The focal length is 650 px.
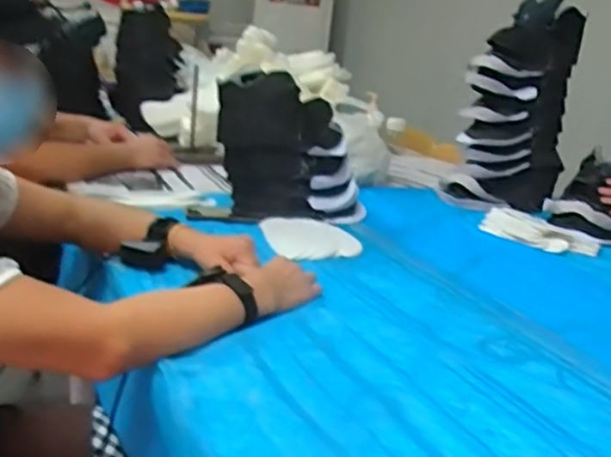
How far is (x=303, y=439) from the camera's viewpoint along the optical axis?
1.952 feet

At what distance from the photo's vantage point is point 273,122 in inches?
46.95

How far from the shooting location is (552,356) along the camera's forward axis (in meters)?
0.812

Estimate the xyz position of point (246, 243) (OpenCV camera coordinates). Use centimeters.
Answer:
(-8.7, 2.2, 95.8)

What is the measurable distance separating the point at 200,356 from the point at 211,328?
42mm

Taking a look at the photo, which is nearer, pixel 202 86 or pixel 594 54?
pixel 594 54

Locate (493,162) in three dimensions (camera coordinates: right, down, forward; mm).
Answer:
(445, -156, 1545)

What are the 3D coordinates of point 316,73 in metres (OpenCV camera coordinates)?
(0.039, -0.561, 2.358)

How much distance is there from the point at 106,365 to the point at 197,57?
1.916 metres

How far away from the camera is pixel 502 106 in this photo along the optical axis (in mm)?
1501

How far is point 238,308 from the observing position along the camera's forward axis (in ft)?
2.578

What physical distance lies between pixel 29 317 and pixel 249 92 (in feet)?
2.190

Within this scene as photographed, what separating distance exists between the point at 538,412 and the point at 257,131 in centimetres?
71.7

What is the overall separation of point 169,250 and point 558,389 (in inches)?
22.58

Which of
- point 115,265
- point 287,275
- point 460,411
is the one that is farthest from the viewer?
point 115,265

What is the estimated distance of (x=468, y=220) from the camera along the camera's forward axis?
4.576 ft

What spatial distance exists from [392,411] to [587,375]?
277mm

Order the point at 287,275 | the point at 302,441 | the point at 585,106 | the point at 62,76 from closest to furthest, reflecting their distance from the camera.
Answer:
the point at 302,441, the point at 287,275, the point at 585,106, the point at 62,76

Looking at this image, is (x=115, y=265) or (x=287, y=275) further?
(x=115, y=265)

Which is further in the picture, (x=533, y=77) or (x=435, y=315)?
(x=533, y=77)

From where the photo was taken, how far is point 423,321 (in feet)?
2.873

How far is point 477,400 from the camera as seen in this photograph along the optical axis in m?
0.687

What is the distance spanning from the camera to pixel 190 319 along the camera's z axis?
0.733m
